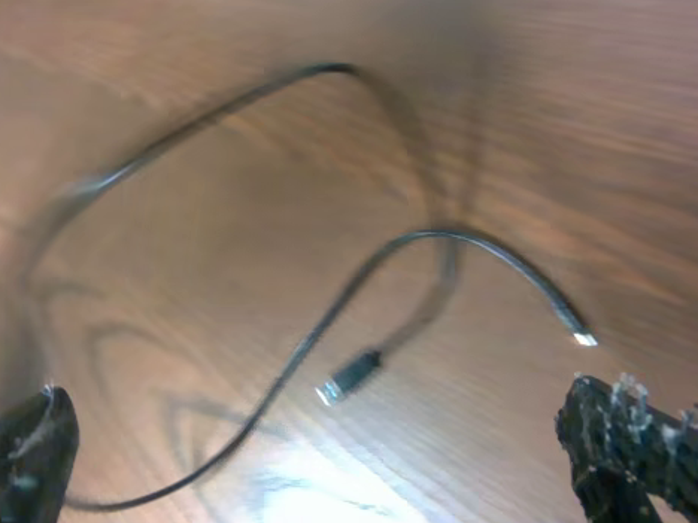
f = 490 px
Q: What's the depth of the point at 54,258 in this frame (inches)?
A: ~18.1 in
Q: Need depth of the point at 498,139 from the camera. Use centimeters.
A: ~33.7 cm
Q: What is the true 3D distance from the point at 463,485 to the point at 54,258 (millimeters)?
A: ~423 mm
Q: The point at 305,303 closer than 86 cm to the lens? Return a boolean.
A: true
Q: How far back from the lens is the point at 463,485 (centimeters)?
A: ~27.9 cm
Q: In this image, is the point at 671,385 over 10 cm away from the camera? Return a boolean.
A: true
